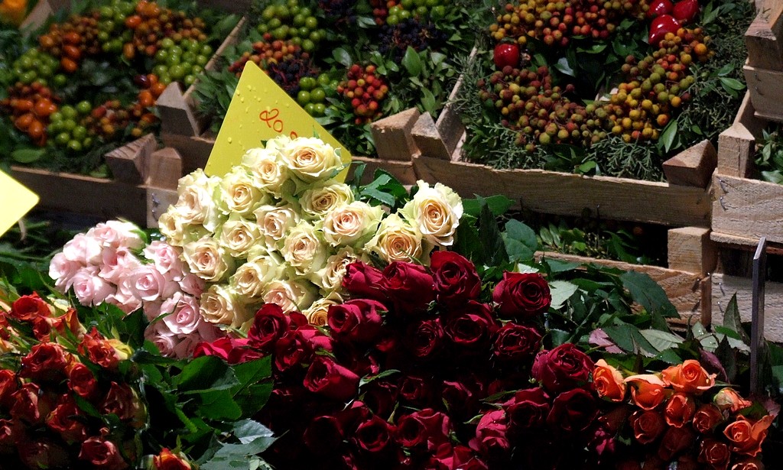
Looking at the cream rose at <434, 212> and the small yellow sign at <262, 121>, the camera sits closer to the cream rose.
Along the camera's viewing axis, the metal pole is 98 centimetres out.
The cream rose at <434, 212> has a width of 5 centimetres.
Side to side, the width of the metal pole is about 1 centimetre.
Measured point to point, the metal pole at <758, 316> and the small yellow sign at <262, 121> are 59 centimetres apart.
